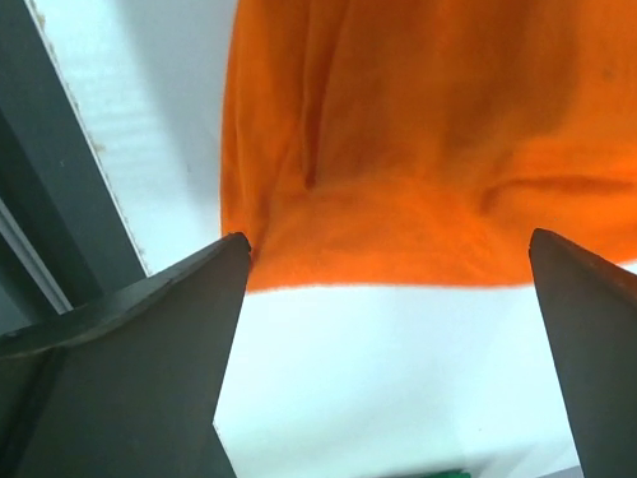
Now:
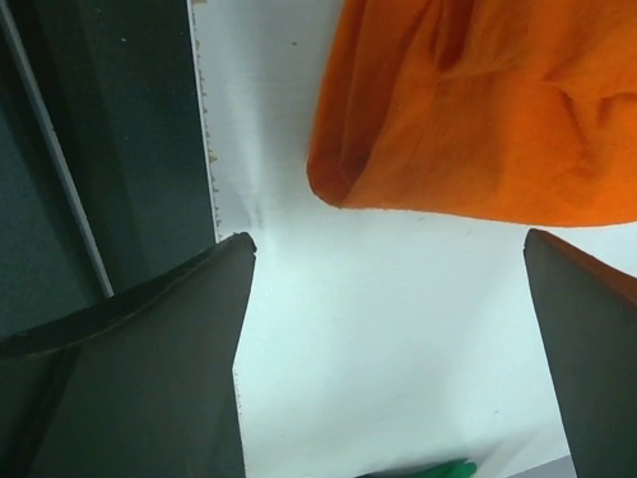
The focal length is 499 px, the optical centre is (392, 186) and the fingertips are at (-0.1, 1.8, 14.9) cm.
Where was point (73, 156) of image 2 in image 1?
[35, 241]
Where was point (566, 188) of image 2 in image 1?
[474, 255]
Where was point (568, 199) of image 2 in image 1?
[478, 264]
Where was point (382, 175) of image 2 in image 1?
[276, 266]
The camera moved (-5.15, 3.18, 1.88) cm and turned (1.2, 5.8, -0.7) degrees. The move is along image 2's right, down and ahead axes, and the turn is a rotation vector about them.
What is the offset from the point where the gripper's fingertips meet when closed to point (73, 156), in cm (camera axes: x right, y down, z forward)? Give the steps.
In image 1: (35, 241)
Lens distortion: small
With the camera's turn undone = (35, 241) rotated by (-1.2, -5.8, 0.7) degrees = (-50, 252)
Shift in x = -50 - 73 = -123 px
Pixels from centre = -50 - 392 = -442 px
Depth = (focal length * move right - pixels from centre * move ahead) / shift = (499 * (-5.15) - (-442) * 1.88) / (-123) = (-2569.85 - (-830.96)) / (-123) = -1738.89 / (-123) = 14.1 cm
Right of the camera = (x - centre x) * depth / focal length = (73 - 392) * 14.1 / 499 = -9.0 cm
Down from the camera = (y - centre y) * depth / focal length = (156 - 186) * 14.1 / 499 = -0.8 cm
Offset = (right, down, depth) - fingertips = (-9.0, -0.8, 14.1) - (-0.1, 1.8, 14.9) = (-8.9, -2.6, -0.8) cm
Between the fingers? no
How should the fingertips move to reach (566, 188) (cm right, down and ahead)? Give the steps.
In image 1: (474, 255)
Lens distortion: small
With the camera's turn undone = (474, 255) rotated by (-1.2, -5.8, 0.7) degrees = (422, 266)
Shift in x = 422 - 566 = -144 px
Pixels from centre = 422 - 392 = 30 px
Depth = (focal length * move right - pixels from centre * move ahead) / shift = (499 * (-5.15) - 30 * 1.88) / (-144) = (-2569.85 - 56.4) / (-144) = -2626.25 / (-144) = 18.2 cm
Right of the camera = (x - centre x) * depth / focal length = (566 - 392) * 18.2 / 499 = 6.3 cm
Down from the camera = (y - centre y) * depth / focal length = (188 - 186) * 18.2 / 499 = 0.1 cm
Offset = (right, down, depth) - fingertips = (6.3, 0.1, 18.2) - (-0.1, 1.8, 14.9) = (6.4, -1.7, 3.3) cm
Between the fingers? no
